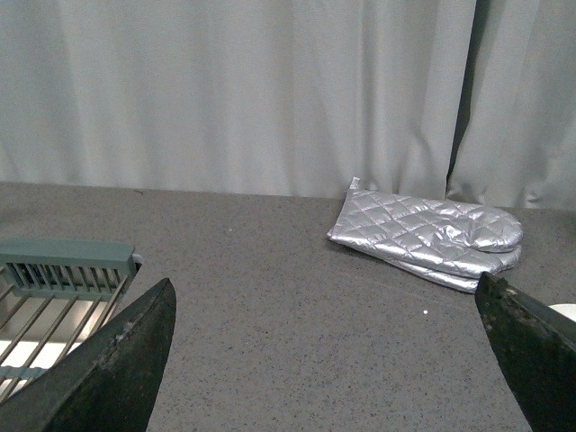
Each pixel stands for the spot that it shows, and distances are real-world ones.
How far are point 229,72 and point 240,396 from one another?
448 millimetres

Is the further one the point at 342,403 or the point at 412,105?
the point at 412,105

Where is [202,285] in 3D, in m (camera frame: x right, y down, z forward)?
(-0.110, 0.083, 0.463)

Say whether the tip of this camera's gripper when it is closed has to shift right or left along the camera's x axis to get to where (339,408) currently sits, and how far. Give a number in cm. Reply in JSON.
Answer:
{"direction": "right", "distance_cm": 3.8}

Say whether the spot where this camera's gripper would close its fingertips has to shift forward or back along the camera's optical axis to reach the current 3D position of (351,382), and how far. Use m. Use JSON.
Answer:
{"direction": "forward", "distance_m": 0.254}

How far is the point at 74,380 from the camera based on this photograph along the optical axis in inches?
2.47

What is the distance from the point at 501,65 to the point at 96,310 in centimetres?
64.1

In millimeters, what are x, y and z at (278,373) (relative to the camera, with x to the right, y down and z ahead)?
(-9, 154, 362)

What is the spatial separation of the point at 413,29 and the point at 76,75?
0.52m

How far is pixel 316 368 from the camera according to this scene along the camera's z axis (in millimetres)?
368

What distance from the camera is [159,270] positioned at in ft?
1.60

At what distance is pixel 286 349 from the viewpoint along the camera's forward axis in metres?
0.39

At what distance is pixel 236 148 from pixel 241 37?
0.17m

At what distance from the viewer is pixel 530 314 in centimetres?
7.8

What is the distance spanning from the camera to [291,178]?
2.098 feet

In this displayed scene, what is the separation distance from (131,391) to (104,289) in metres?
0.45

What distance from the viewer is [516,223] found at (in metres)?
0.52

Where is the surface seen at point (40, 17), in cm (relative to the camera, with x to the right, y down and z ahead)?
(-36.2, -29.8, 52.2)

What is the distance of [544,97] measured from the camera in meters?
0.55

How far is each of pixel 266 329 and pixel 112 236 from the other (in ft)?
0.98

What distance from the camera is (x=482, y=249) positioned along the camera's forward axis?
0.50 m

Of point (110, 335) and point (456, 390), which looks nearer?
point (110, 335)

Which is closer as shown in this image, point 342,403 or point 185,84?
point 342,403

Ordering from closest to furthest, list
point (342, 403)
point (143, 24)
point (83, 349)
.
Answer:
point (83, 349)
point (342, 403)
point (143, 24)

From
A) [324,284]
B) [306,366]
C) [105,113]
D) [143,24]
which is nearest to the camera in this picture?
[306,366]

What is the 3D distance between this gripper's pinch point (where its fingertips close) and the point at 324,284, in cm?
37.7

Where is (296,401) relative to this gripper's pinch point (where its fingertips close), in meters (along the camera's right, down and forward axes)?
(-0.002, 0.152, 0.235)
